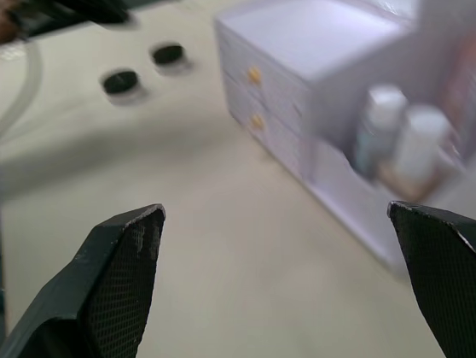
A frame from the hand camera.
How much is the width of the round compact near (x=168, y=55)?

Just about 50 millimetres.

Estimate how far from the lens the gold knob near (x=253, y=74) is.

Around 331 millimetres.

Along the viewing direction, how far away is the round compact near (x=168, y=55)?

Somewhere near 528 millimetres.

